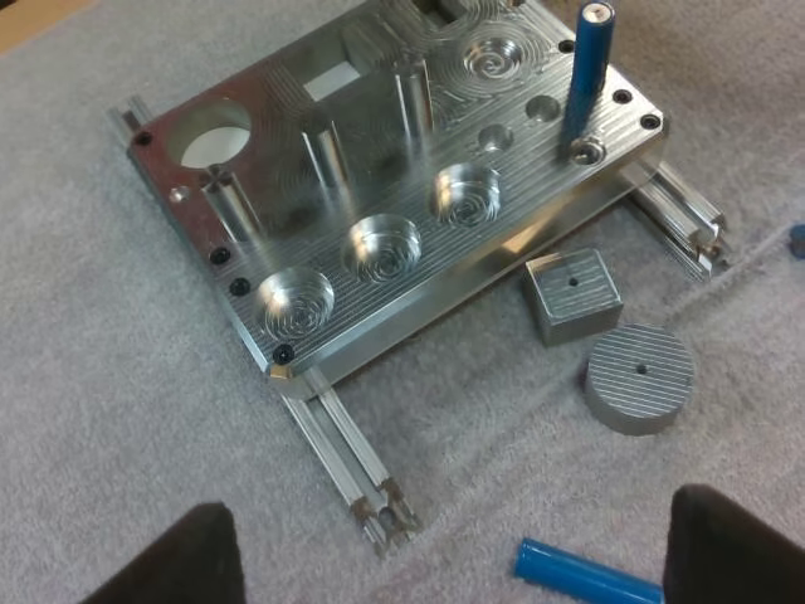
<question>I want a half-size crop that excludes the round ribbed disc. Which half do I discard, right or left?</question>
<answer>right</answer>
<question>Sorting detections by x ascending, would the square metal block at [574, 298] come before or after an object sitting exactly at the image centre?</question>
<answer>after</answer>
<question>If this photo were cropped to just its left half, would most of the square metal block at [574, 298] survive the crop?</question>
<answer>no</answer>
